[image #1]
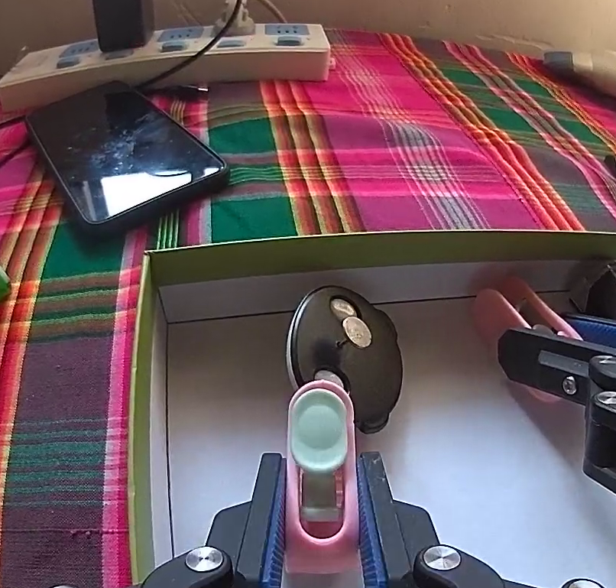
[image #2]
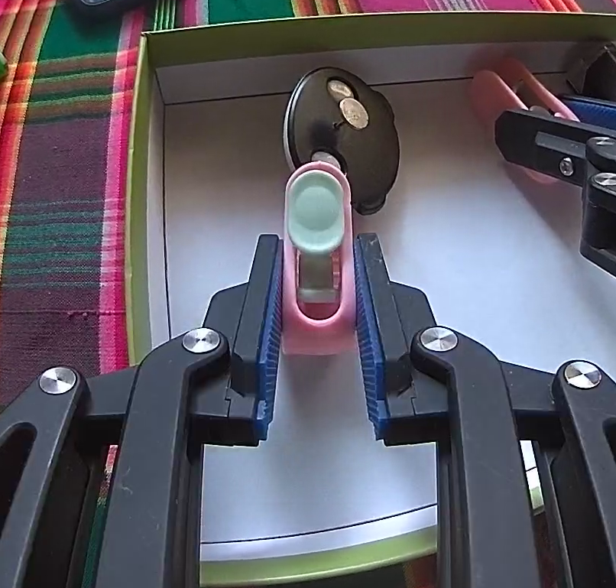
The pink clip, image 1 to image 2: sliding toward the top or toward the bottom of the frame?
toward the top
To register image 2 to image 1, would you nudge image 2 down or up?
down
